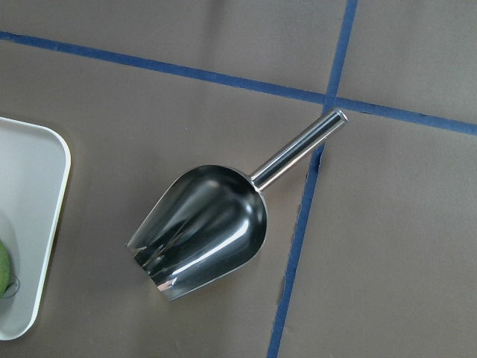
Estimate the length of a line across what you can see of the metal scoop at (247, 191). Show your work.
True size ≈ 23.7 cm
Endpoints: (147, 273), (343, 114)
Size in pixels = √((343 - 147)² + (273 - 114)²) = 252 px
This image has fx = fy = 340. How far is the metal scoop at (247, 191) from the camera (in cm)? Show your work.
Distance = focal length × true size / size in pixels = 340 × 23.7 / 252 = 32.0 cm
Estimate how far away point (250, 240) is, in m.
0.310
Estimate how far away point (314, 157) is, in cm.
33.9
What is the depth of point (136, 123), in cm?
35.5
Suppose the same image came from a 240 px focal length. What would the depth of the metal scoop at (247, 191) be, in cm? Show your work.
Distance = focal length × true size / size in pixels = 240 × 23.7 / 252 = 22.6 cm
